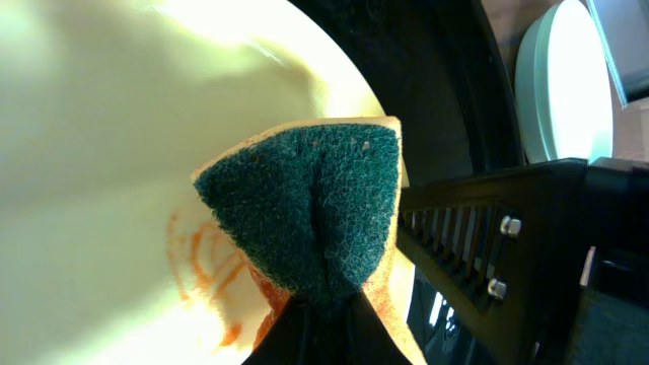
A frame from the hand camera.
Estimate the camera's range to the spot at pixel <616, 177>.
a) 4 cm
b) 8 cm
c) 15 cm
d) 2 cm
b)
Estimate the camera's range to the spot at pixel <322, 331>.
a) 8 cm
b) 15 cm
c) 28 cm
a)
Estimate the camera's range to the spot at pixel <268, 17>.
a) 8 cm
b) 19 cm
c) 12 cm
c)
